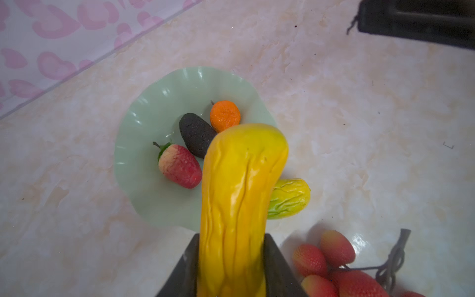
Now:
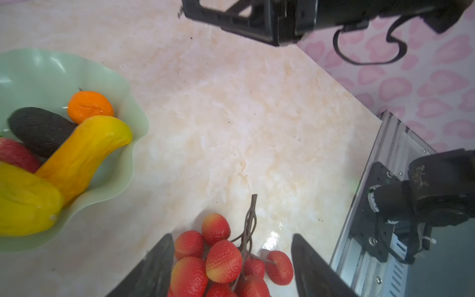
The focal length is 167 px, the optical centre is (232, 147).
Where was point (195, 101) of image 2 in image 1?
[303, 101]
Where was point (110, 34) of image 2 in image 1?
[221, 40]
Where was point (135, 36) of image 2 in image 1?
[242, 37]
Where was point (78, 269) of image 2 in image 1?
hidden
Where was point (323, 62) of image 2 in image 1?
out of view
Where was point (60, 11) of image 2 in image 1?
[184, 27]
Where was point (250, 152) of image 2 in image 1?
[373, 162]
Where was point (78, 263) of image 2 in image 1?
hidden
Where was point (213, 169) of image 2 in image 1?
[326, 179]
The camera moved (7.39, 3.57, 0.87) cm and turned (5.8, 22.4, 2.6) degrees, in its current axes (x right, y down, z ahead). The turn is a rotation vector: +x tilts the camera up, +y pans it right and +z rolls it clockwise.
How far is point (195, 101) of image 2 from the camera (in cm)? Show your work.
Match in image 1: (303, 101)
Lens distortion: small
Corrected for the turn = (303, 101) rotated by (-5.8, -22.4, -2.6) degrees = (232, 120)
Shift in x = 232 − 195 = 37 px
Pixels from centre = 232 − 232 = 0 px
Depth = (focal length × move right − pixels from centre × move ahead) ÷ shift = (167 × 7.39 − 0 × 0.87) ÷ 37 = (1234.13 − 0) ÷ 37 = 1234.13 ÷ 37 = 33.4 cm
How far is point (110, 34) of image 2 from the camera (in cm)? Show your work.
Match in image 1: (221, 40)
Lens distortion: small, but non-square pixels can throw off triangulation
Depth by eye ≈ 33.9 cm
